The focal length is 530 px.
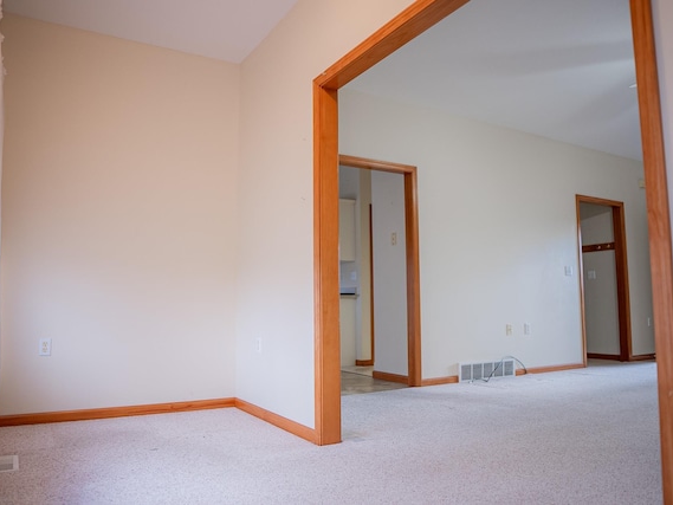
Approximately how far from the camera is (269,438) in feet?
9.11

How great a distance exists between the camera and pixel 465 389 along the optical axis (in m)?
4.34

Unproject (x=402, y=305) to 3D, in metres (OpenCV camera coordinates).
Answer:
(0.60, 0.48, 4.76)

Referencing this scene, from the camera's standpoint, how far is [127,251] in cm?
351

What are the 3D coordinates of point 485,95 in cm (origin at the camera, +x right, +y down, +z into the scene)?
(129, -136, 458)

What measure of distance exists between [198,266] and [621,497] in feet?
9.21

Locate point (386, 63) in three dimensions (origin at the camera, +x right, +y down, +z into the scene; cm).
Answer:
(37, -140, 391)

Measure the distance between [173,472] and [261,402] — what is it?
1135 millimetres

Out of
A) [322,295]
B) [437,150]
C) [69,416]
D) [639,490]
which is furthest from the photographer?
[437,150]

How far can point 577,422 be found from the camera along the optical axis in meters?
3.10

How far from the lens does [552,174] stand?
574 centimetres

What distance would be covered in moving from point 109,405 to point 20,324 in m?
0.73

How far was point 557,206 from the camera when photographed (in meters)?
5.71

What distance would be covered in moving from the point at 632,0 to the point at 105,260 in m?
3.14

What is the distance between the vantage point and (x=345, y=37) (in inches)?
104

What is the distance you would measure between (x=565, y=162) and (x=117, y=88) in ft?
15.3

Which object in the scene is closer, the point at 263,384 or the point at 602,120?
the point at 263,384

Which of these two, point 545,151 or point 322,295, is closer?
point 322,295

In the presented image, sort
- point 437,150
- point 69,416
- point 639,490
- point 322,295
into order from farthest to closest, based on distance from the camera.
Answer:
point 437,150
point 69,416
point 322,295
point 639,490

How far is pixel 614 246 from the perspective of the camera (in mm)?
6609

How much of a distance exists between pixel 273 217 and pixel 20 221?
1533 millimetres

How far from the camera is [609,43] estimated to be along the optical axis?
3731 millimetres

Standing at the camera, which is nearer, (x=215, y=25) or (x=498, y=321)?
(x=215, y=25)
